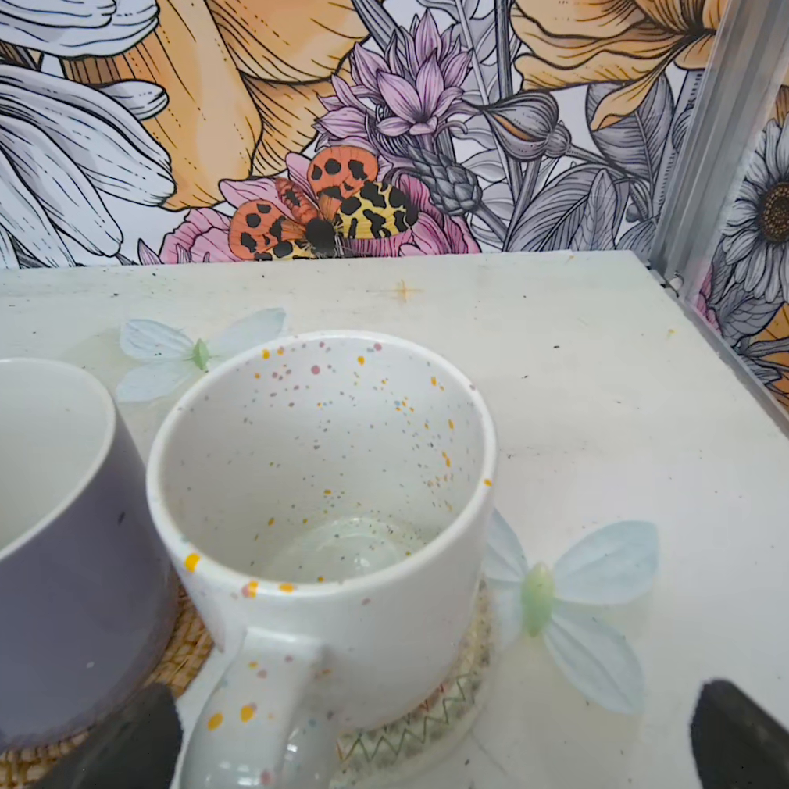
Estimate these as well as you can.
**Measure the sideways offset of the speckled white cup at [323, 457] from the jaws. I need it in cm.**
About 4.4 cm left, I think.

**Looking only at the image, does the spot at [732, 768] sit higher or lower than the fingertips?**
In the image, the spot at [732, 768] appears lower than the fingertips.

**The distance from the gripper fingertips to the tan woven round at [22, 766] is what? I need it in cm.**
My estimate: 16.5 cm.

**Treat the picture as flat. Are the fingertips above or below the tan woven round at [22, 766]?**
The fingertips appear above the tan woven round at [22, 766] in the picture.

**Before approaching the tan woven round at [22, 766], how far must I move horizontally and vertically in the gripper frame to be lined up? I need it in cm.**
Shift 13.5 cm left and 8.5 cm down.

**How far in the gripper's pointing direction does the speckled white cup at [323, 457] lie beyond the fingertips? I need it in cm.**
Around 10.6 cm forward.

